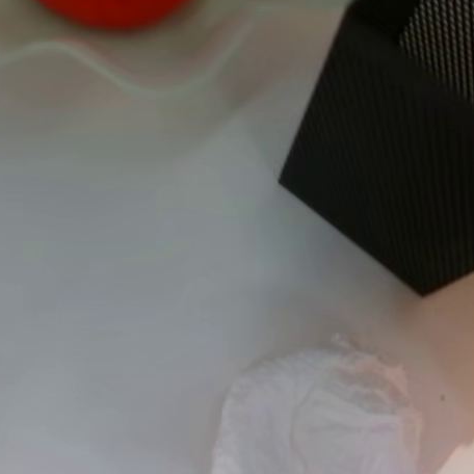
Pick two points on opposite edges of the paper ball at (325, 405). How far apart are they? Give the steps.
True size ≈ 6.8 cm
Opposite edges: (222, 405), (412, 405)
Size in pixels = 412 − 222 = 190 px
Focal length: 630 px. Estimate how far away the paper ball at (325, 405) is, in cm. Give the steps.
Depth = focal length × true size / size in pixels = 630 × 6.8 / 190 = 22.5 cm
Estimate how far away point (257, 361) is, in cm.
23.6
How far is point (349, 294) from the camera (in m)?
0.24
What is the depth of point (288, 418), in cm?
23.0
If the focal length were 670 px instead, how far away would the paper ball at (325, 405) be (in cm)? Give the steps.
Depth = focal length × true size / size in pixels = 670 × 6.8 / 190 = 24.0 cm
